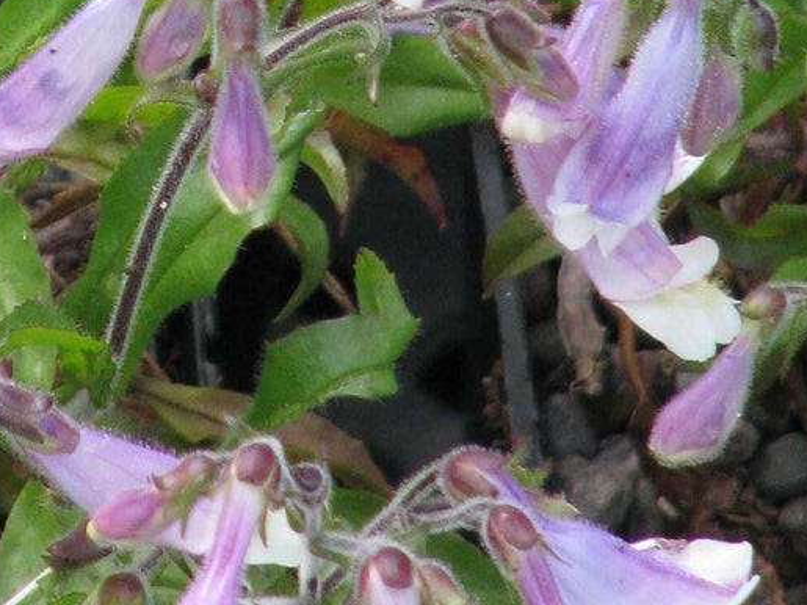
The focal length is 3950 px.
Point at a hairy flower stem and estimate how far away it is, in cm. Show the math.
Location: (152, 232)
Edges: (108, 351), (198, 112)
Size in pixels = sqrt((198 - 108)^2 + (351 - 112)^2) = 255 px
Actual size: about 2.0 cm
Depth = focal length * actual size / size in pixels = 3950 * 2.0 / 255 = 31.0 cm
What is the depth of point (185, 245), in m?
0.325
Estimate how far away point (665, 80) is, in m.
0.291
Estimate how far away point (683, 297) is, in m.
0.298
